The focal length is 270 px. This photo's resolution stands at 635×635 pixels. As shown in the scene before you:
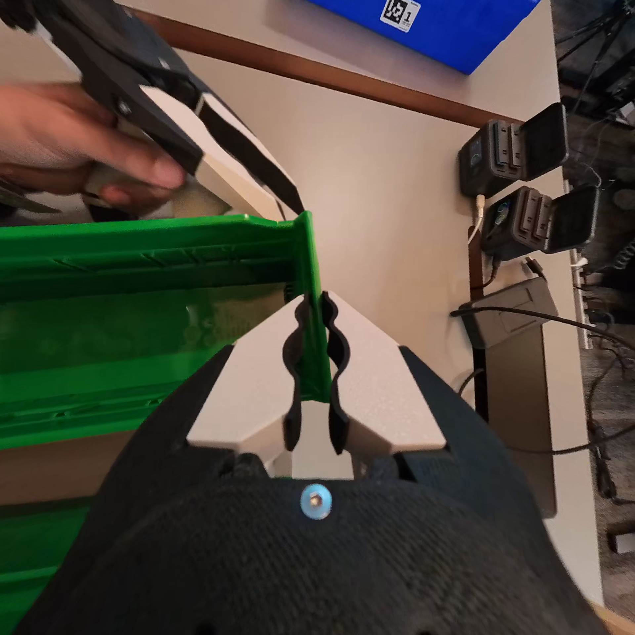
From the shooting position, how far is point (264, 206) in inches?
6.31

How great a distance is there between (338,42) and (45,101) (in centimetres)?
35.7

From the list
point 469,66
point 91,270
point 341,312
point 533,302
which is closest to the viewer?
point 341,312

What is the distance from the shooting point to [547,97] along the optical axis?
0.42 meters

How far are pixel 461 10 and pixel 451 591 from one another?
1.683ft

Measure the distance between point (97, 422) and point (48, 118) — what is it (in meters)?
0.16

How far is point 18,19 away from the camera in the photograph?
0.430ft

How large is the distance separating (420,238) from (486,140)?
0.14 m

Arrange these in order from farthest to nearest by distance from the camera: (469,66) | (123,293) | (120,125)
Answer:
(469,66), (123,293), (120,125)

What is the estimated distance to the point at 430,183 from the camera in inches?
14.02

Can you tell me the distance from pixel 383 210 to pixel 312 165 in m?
0.10

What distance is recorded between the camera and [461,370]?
1.089ft

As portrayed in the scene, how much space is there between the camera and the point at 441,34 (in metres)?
0.34

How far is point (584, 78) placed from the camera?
1.57 meters

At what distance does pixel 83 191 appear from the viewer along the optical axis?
0.18m

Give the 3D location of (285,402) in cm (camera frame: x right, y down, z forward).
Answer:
(-0.9, 2.3, 7.4)

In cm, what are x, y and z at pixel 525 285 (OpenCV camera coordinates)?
(27.0, -4.1, 34.6)

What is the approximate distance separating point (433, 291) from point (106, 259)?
1.065ft

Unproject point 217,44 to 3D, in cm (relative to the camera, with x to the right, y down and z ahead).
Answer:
(-11.6, -31.7, 30.9)

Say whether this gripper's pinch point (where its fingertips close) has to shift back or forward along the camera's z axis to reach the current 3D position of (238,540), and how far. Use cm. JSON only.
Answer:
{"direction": "back", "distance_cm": 10.8}

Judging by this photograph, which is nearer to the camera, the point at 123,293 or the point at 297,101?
the point at 123,293

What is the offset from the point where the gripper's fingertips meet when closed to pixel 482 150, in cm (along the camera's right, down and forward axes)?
(20.5, -19.3, 17.8)

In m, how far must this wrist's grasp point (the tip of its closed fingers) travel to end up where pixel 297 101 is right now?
0.30

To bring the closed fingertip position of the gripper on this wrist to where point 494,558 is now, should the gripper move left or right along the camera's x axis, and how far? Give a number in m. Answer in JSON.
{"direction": "right", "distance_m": 0.029}

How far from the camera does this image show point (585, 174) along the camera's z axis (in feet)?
4.67

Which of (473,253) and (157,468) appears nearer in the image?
(157,468)

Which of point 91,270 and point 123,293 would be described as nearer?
point 91,270
